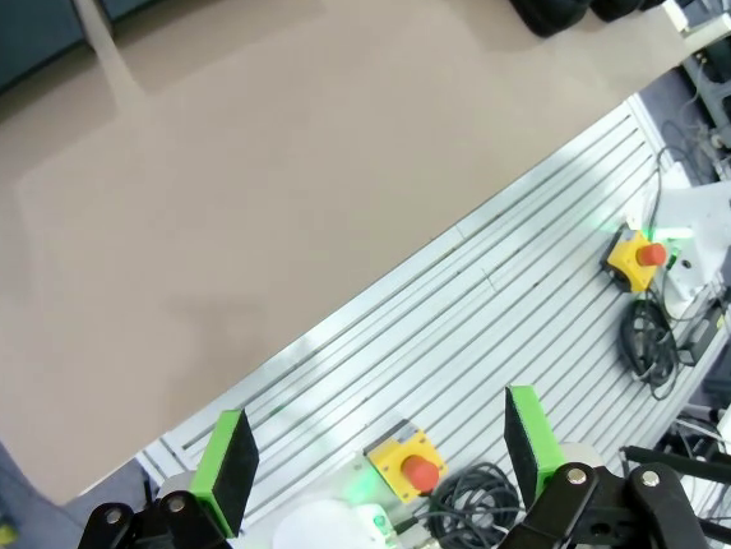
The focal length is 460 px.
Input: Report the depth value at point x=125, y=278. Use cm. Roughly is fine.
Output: 39 cm
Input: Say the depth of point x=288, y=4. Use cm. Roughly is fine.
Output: 44 cm
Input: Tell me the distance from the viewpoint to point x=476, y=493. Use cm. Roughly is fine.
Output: 62 cm
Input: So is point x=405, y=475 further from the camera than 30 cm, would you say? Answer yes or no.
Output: yes
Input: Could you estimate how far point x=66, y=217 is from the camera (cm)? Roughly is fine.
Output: 37 cm
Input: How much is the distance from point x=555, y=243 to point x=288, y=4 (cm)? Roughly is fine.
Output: 52 cm
